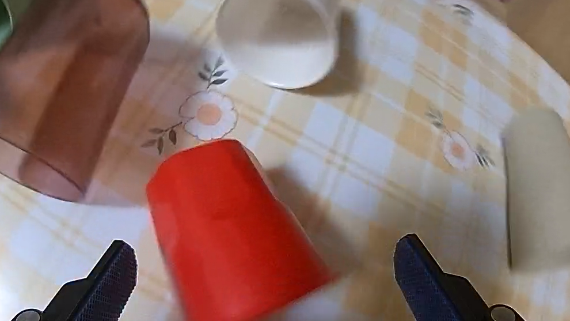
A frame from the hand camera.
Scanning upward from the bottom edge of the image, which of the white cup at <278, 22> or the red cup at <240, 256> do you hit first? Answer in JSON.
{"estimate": "the red cup"}
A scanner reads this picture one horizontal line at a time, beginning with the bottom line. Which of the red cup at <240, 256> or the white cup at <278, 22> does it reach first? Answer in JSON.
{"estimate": "the red cup"}
